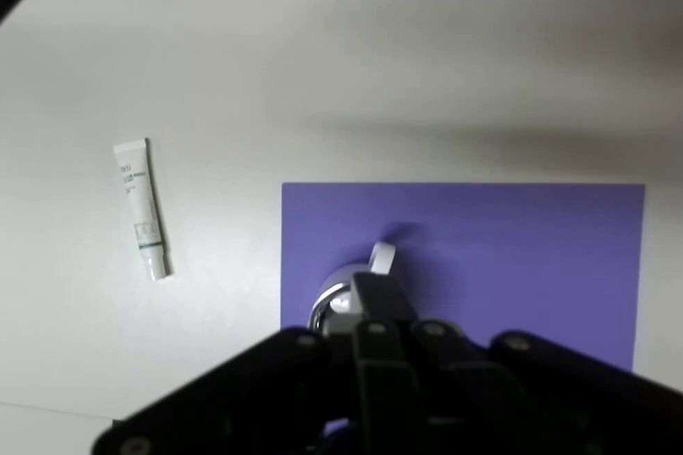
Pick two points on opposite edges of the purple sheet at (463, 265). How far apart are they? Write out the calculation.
True size ~ 32.8 cm
Endpoints: (281, 254), (637, 277)
Apparent size = sqrt((637 - 281)**2 + (277 - 254)**2) = 357 px
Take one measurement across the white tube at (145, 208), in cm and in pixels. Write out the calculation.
True size ~ 14.0 cm
Endpoints: (129, 142), (163, 277)
Apparent size = sqrt((163 - 129)**2 + (277 - 142)**2) = 139 px
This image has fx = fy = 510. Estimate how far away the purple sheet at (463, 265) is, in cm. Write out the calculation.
Distance from the camera = focal length * true size / apparent size = 510 * 32.8 / 357 = 46.9 cm
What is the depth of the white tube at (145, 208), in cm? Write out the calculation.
Distance from the camera = focal length * true size / apparent size = 510 * 14.0 / 139 = 51.4 cm
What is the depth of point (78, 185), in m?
0.527
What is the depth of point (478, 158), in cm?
46.9
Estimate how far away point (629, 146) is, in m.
0.452
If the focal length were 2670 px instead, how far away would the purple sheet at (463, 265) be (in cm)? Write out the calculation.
Distance from the camera = focal length * true size / apparent size = 2670 * 32.8 / 357 = 245.3 cm
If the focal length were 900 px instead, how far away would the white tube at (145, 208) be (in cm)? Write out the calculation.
Distance from the camera = focal length * true size / apparent size = 900 * 14.0 / 139 = 90.6 cm
